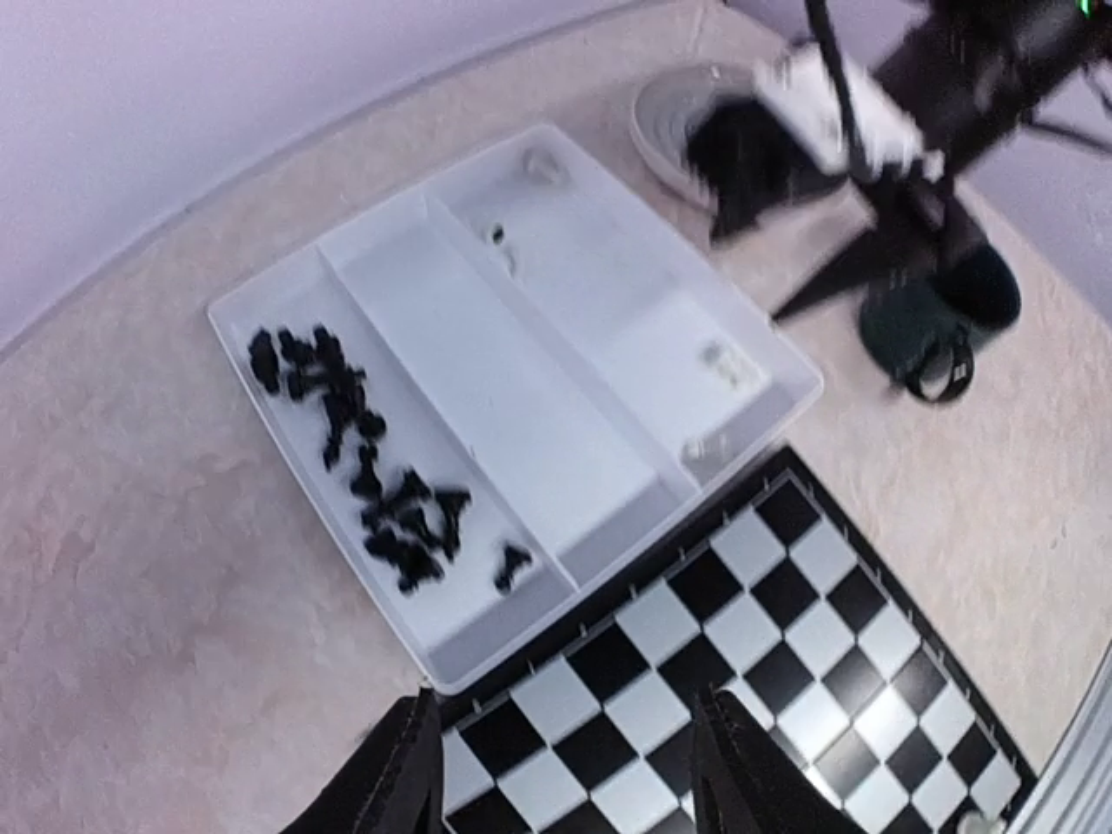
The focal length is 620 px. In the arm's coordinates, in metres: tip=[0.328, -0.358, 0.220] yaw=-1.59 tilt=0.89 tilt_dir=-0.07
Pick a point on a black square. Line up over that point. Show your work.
Black square: at (596, 751)
Going straight down, the gripper lands at: (539, 698)
Gap right in the image: about 0.028 m
Gap up in the image: about -0.027 m
Image right, in the arm's axes = (cos(yaw), sin(yaw)) = (cos(-1.59), sin(-1.59)) = (-0.019, -1.000)
Image up, in the arm's axes = (-sin(yaw), cos(yaw)) = (1.000, -0.019)
Move = gap right * image right + gap up * image up = 0.028 * (-0.019, -1.000) + (-0.027) * (1.000, -0.019) = (-0.028, -0.027) m
Target = tip + move = (0.328, -0.358) + (-0.028, -0.027) = (0.300, -0.385) m
Distance to move = sqrt((-0.028)^2 + (-0.027)^2) = 0.039 m
Lined up before moving (within 0.02 m)? 0.039 >= 0.02, so no
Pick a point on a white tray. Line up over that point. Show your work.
White tray: at (569, 369)
Going straight down, the gripper lands at: (539, 698)
Gap right in the image: about 0.020 m
Gap up in the image: about 0.182 m
Image right, in the arm's axes = (cos(yaw), sin(yaw)) = (cos(-1.59), sin(-1.59)) = (-0.019, -1.000)
Image up, in the arm's axes = (-sin(yaw), cos(yaw)) = (1.000, -0.019)
Move = gap right * image right + gap up * image up = 0.020 * (-0.019, -1.000) + 0.182 * (1.000, -0.019) = (0.182, -0.023) m
Target = tip + move = (0.328, -0.358) + (0.182, -0.023) = (0.510, -0.381) m
Distance to move = sqrt(0.182^2 + (-0.023)^2) = 0.183 m
Lined up before moving (within 0.02 m)? 0.183 >= 0.02, so no
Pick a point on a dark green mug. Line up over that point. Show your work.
Dark green mug: at (925, 329)
Going straight down, the gripper lands at: (539, 698)
Gap right in the image: about 0.233 m
Gap up in the image: about 0.188 m
Image right, in the arm's axes = (cos(yaw), sin(yaw)) = (cos(-1.59), sin(-1.59)) = (-0.019, -1.000)
Image up, in the arm's axes = (-sin(yaw), cos(yaw)) = (1.000, -0.019)
Move = gap right * image right + gap up * image up = 0.233 * (-0.019, -1.000) + 0.188 * (1.000, -0.019) = (0.184, -0.237) m
Target = tip + move = (0.328, -0.358) + (0.184, -0.237) = (0.512, -0.595) m
Distance to move = sqrt(0.184^2 + (-0.237)^2) = 0.300 m
Lined up before moving (within 0.02 m)? 0.300 >= 0.02, so no
